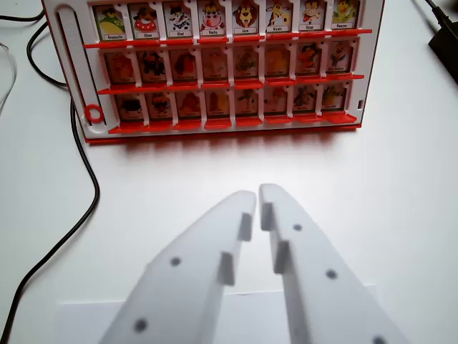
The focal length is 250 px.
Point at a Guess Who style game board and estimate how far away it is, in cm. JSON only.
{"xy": [159, 67], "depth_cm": 25.1}
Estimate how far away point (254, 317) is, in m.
0.217
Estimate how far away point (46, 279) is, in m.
0.231
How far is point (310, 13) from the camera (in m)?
0.234
